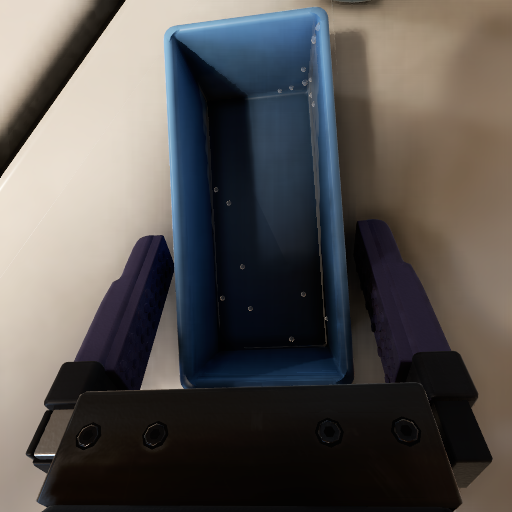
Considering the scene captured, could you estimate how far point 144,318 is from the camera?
10.7 cm

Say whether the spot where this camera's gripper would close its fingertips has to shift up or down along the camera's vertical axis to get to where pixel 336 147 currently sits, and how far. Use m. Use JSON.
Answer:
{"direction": "up", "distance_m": 0.027}

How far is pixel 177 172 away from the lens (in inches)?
4.19

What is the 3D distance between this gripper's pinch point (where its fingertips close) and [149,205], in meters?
0.057

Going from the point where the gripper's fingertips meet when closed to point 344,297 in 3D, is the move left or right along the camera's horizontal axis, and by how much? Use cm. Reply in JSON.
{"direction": "right", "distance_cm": 2.4}

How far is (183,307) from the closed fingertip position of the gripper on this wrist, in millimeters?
40

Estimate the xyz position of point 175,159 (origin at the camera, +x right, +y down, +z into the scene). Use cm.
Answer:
(-2.5, -2.9, 10.6)

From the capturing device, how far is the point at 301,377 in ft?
0.334

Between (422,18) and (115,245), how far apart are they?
163 mm

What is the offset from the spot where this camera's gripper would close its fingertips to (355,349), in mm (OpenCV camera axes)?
(39, 42, 12)

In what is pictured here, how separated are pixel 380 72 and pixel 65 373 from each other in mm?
157

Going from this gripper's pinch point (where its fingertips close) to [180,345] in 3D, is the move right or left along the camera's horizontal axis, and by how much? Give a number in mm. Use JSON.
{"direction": "left", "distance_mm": 24}

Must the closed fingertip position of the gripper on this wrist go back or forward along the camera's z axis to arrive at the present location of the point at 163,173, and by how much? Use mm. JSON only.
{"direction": "forward", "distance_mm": 24}

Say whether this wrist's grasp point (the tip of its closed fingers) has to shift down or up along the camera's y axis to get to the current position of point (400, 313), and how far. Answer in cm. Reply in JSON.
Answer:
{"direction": "down", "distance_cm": 1.9}

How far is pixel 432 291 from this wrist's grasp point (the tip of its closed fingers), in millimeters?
73

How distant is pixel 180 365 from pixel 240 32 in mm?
105

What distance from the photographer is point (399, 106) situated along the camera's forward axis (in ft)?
0.476

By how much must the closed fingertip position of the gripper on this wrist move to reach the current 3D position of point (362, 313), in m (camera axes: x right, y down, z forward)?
(0.042, 0.028, 0.012)

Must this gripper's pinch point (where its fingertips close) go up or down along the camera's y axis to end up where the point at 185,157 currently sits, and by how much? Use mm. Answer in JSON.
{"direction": "up", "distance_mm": 28}

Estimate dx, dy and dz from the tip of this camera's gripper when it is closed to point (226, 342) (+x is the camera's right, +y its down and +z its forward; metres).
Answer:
(-0.014, 0.040, 0.015)
